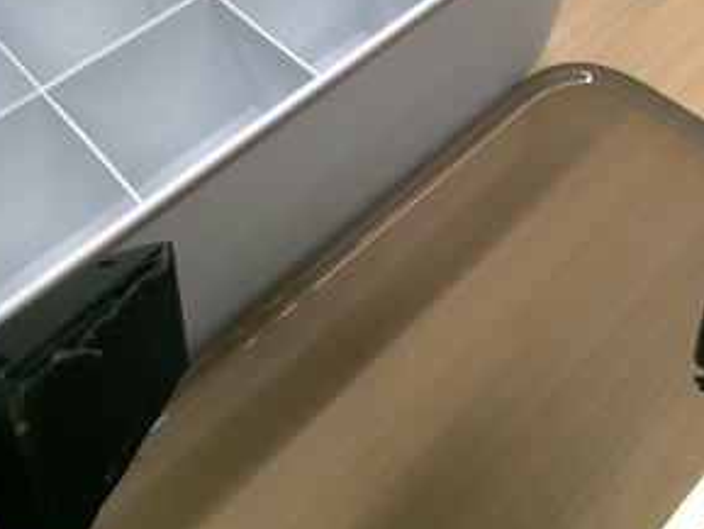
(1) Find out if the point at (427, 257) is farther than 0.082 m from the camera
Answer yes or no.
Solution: Yes.
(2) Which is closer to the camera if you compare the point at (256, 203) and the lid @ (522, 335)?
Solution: The point at (256, 203).
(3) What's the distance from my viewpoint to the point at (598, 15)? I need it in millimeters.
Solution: 228 mm.
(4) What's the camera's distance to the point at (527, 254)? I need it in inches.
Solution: 7.2 in.
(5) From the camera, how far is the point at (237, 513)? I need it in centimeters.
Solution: 16.1 cm.
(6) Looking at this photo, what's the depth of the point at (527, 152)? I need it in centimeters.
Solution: 20.1 cm.
